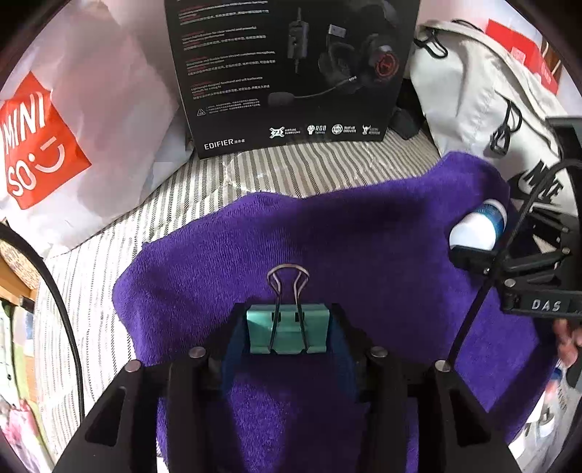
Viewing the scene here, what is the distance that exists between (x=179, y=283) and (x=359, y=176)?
17.5 cm

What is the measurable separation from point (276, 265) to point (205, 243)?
0.141 feet

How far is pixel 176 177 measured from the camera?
0.627 ft

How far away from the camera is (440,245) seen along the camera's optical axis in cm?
14.9

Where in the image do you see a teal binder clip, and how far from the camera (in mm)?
(287, 331), 106 mm

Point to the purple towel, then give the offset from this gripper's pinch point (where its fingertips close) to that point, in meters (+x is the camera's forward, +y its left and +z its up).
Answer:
(327,237), offset (0.007, -0.025, 0.044)

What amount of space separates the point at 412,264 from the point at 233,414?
0.150 metres

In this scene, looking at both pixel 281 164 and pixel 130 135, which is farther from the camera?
pixel 281 164

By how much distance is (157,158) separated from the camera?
0.160 metres

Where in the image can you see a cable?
(62, 309)

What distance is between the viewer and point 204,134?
0.580 feet

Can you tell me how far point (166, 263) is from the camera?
0.110 metres

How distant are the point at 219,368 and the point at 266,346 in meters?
0.046

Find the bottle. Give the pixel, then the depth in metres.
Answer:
(476,227), 0.120 metres

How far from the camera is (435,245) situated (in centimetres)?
14.9

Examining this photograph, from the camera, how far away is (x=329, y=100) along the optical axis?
0.562 ft

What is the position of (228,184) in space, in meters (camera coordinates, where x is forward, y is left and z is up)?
(0.187, 0.053, 0.061)

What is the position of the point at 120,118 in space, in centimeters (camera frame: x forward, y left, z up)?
(9.8, 11.2, 9.0)

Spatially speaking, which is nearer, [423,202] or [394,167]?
[423,202]

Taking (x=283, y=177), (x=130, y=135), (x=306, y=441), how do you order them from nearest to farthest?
(x=306, y=441) < (x=130, y=135) < (x=283, y=177)

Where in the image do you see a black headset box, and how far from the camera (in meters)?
(291, 73), 0.142 meters

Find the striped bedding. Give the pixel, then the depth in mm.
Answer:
(309,164), 199 mm

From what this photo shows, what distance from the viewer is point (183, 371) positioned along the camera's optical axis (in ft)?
0.198
